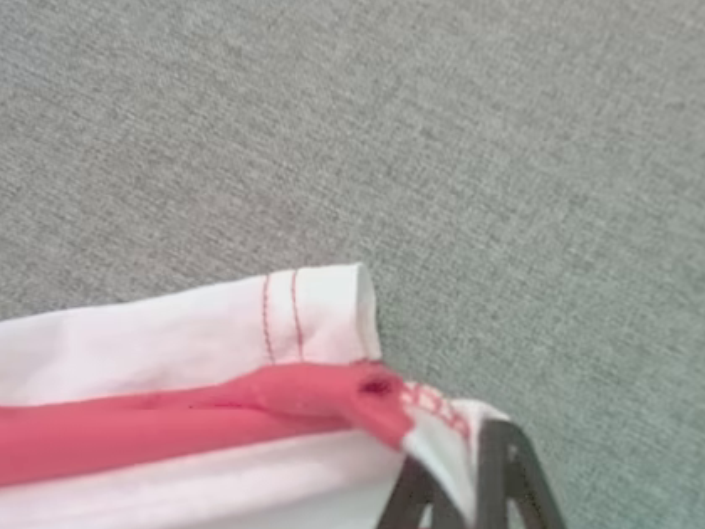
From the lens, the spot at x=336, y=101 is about 18 cm away.
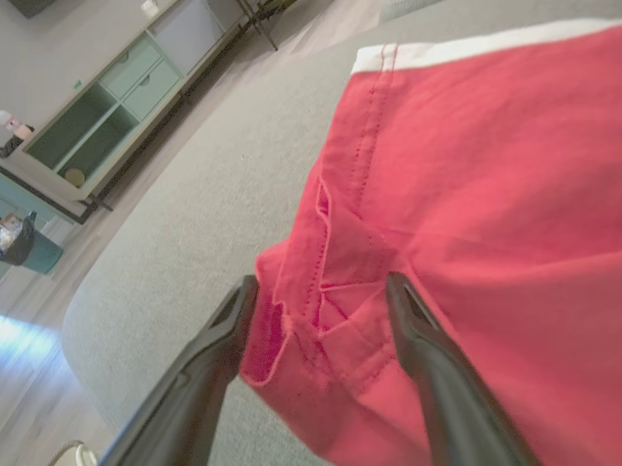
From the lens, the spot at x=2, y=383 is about 136 cm away.
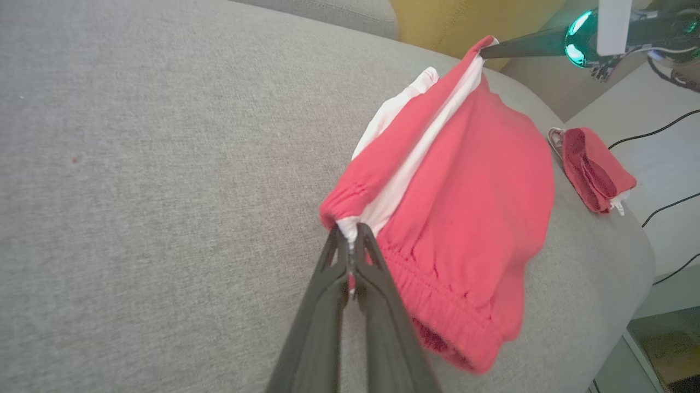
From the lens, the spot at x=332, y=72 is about 25 cm away.
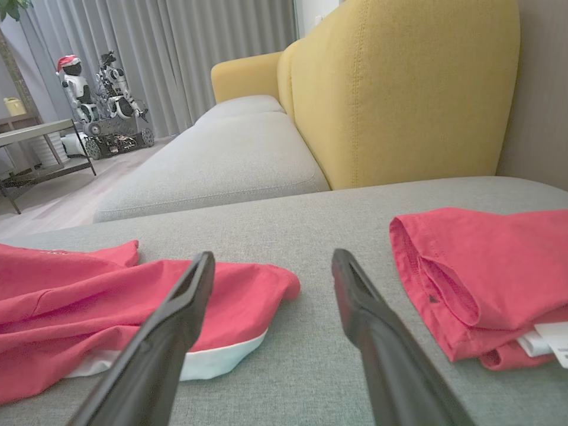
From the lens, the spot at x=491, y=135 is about 56 cm away.
